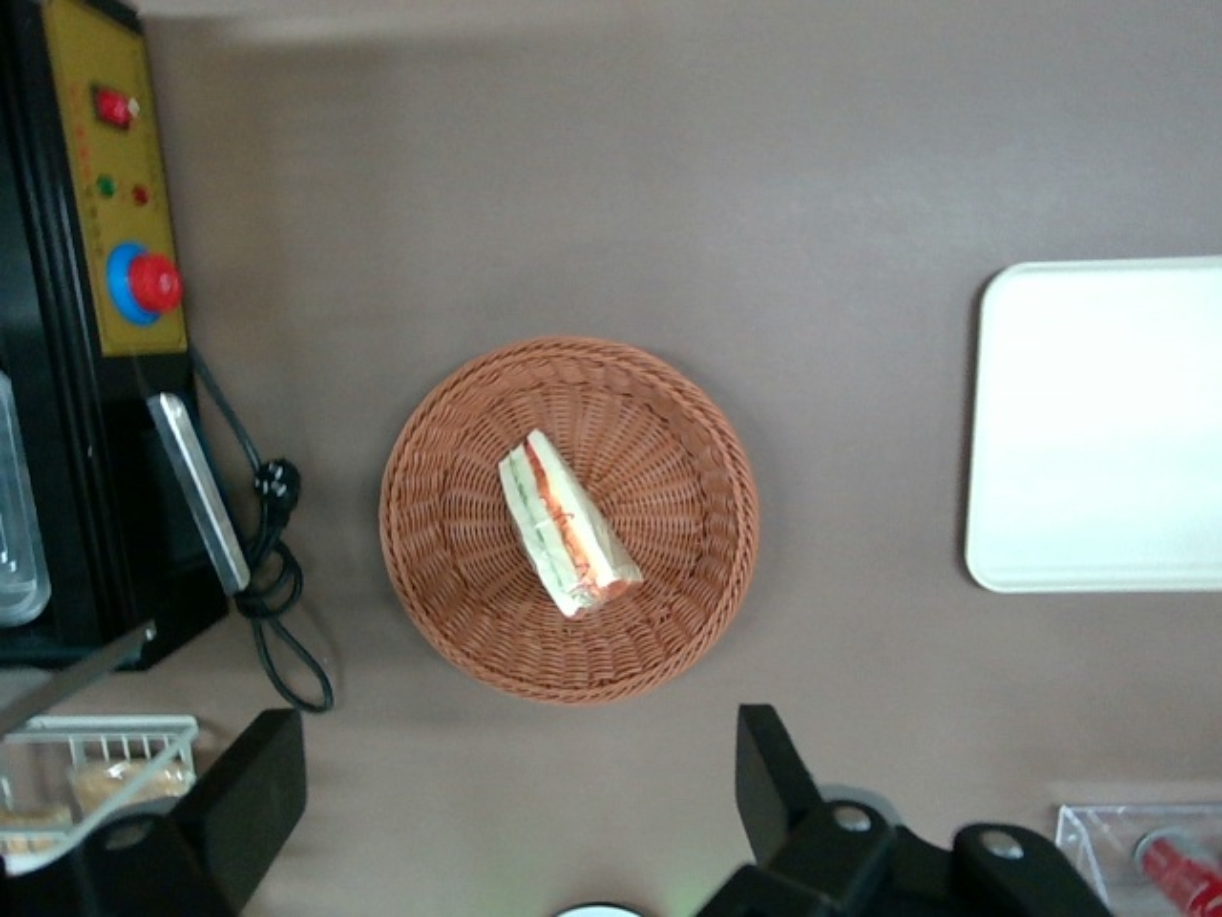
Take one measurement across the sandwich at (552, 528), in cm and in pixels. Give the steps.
Physical span ≈ 5.9 cm
Opposite edges: (524, 548), (592, 502)
Apparent span = √((592 - 524)² + (548 - 502)²) = 82 px
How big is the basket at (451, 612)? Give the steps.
Physical span ≈ 29.2 cm
Opposite edges: (379, 521), (757, 521)
Apparent span = 757 - 379 = 378 px
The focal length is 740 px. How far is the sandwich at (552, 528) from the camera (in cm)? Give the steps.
Distance from the camera = focal length × physical span / apparent span = 740 × 5.9 / 82 = 53.2 cm
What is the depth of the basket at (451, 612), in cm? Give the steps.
Distance from the camera = focal length × physical span / apparent span = 740 × 29.2 / 378 = 57.2 cm
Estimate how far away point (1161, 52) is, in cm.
54.5
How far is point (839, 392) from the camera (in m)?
0.600
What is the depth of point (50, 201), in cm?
46.7
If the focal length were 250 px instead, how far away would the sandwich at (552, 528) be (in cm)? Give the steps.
Distance from the camera = focal length × physical span / apparent span = 250 × 5.9 / 82 = 18.0 cm
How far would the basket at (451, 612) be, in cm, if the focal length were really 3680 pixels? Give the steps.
Distance from the camera = focal length × physical span / apparent span = 3680 × 29.2 / 378 = 284.3 cm
